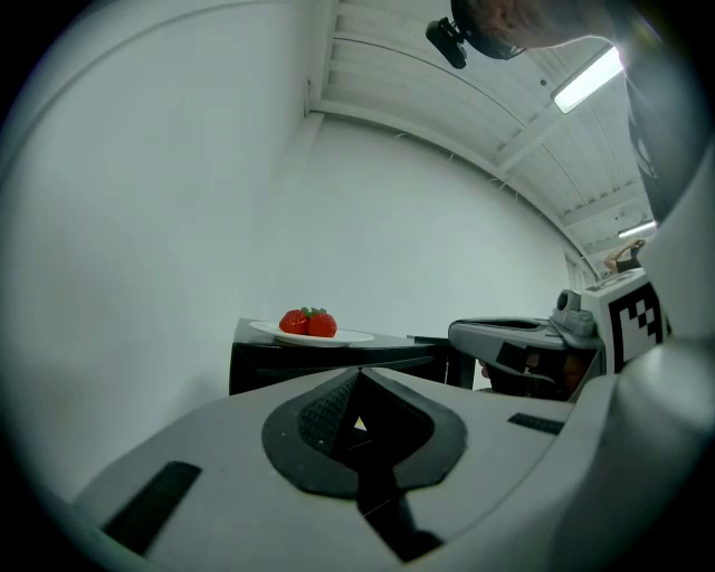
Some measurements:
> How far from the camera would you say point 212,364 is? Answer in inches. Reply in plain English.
Point 212,364 lies at roughly 20.4in from the camera.
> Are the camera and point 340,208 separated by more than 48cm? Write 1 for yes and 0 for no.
1
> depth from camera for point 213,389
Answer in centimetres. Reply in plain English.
Relative to the camera, point 213,389 sits at a depth of 50.0cm.
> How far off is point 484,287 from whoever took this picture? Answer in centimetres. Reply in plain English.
The camera sees point 484,287 at a depth of 114.0cm.
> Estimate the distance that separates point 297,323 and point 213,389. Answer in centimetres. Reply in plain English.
Taking depth into account, point 297,323 and point 213,389 are 72.4cm apart.
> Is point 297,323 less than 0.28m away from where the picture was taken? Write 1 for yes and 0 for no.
1
